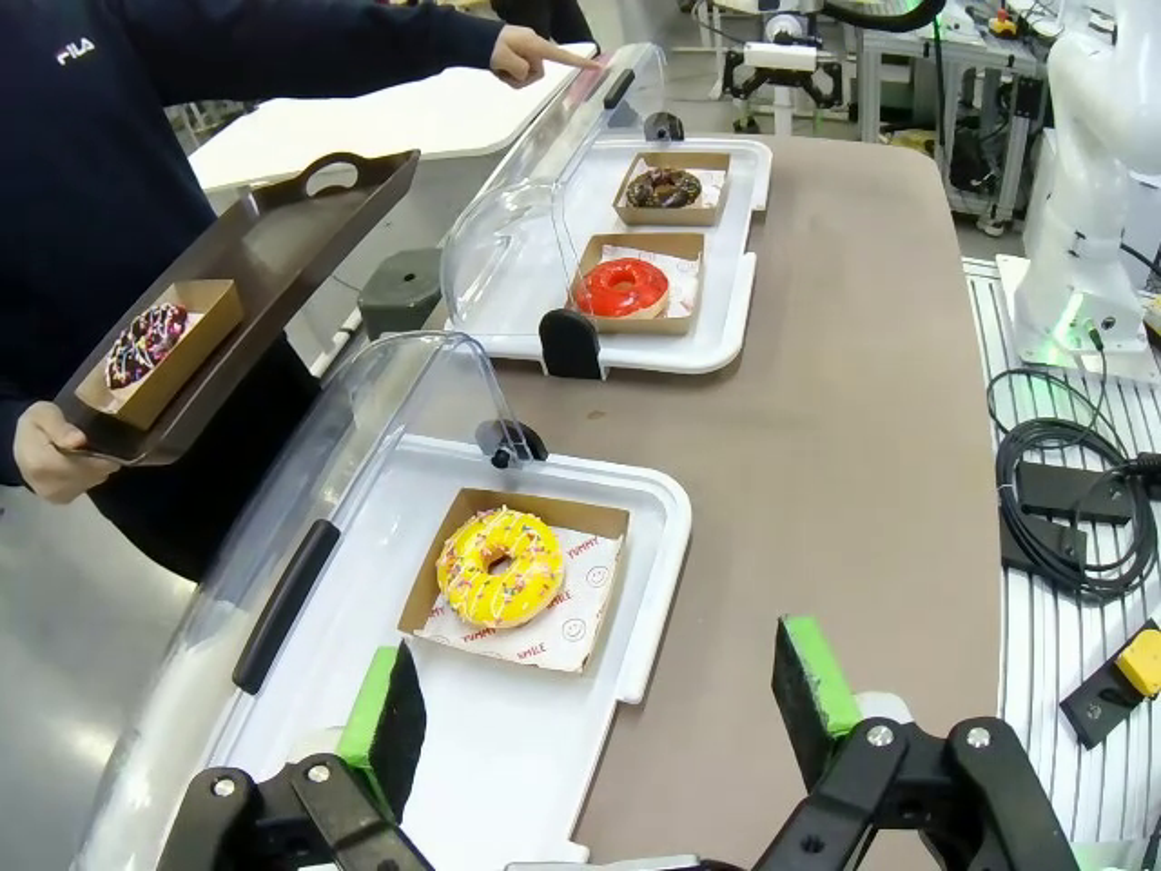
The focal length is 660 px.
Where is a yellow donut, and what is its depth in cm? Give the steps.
Location: (510, 597)
Edges: (457, 613), (545, 524)
Apparent span = √((545 - 457)² + (613 - 524)²) = 125 px
Actual span ≈ 9.2 cm
Distance = focal length · actual span / apparent span = 660 · 9.2 / 125 = 48.6 cm
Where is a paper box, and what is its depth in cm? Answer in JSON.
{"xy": [557, 639], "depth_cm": 45.1}
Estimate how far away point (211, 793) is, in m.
0.082
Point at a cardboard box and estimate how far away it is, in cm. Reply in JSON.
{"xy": [695, 216], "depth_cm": 72.5}
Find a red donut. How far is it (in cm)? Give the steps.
Location: (623, 289)
Edges: (583, 287), (668, 287)
Apparent span = 668 - 583 = 85 px
Actual span ≈ 8.6 cm
Distance = focal length · actual span / apparent span = 660 · 8.6 / 85 = 66.8 cm
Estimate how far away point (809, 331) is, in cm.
61.3
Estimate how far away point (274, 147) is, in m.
1.310
